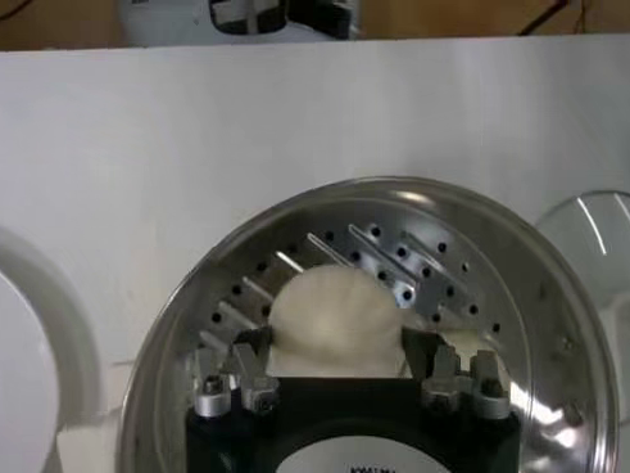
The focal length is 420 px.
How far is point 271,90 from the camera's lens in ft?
1.452

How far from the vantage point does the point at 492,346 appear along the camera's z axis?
324mm

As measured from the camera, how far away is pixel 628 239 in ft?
1.725

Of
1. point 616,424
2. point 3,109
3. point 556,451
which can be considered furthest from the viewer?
point 3,109

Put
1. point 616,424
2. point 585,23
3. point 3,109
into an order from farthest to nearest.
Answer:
point 585,23, point 3,109, point 616,424

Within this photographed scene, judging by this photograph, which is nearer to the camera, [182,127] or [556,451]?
[556,451]

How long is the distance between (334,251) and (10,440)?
1.141ft

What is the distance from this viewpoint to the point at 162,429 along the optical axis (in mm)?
257

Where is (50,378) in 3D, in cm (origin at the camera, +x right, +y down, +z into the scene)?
(-23.7, 12.7, 37.4)

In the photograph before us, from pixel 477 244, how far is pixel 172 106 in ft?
1.042

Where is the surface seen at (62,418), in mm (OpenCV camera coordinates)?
(-243, 174, 401)

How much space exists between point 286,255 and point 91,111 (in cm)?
26.4

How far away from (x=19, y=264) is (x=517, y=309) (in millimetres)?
442

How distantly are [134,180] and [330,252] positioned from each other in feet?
0.760

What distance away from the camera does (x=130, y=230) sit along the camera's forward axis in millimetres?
414

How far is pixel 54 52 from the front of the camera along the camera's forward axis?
0.401 metres

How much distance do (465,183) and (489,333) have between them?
0.702ft

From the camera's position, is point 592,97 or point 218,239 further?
point 592,97

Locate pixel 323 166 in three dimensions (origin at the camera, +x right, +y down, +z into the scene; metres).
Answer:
(0.010, -0.075, 0.453)

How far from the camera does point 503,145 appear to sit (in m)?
0.495

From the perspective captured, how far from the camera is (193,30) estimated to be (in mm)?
912

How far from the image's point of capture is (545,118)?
506mm

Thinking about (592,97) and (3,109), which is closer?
(3,109)
